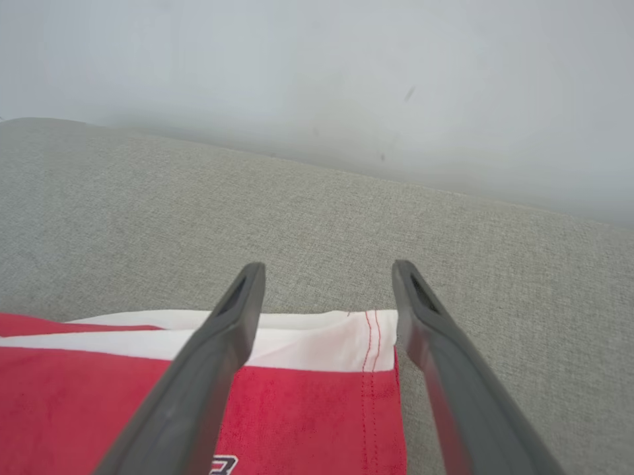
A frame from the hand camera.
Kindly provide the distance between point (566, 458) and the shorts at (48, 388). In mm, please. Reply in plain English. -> The actual distance between point (566, 458) and the shorts at (48, 388) is close to 259 mm.
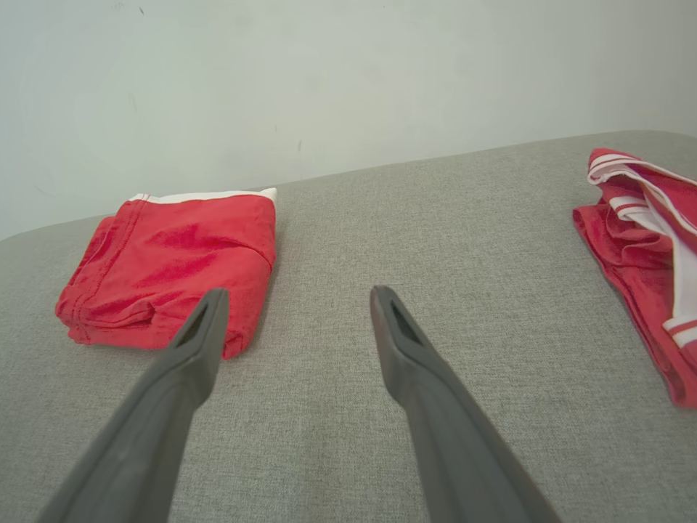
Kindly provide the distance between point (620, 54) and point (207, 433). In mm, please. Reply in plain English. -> The actual distance between point (620, 54) and point (207, 433) is close to 679 mm.
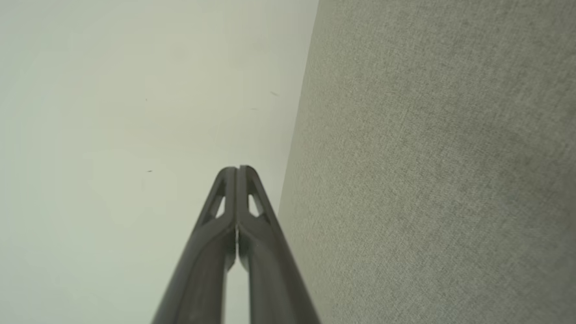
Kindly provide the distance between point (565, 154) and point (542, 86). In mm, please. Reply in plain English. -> The actual distance between point (565, 154) and point (542, 86) is close to 30 mm.
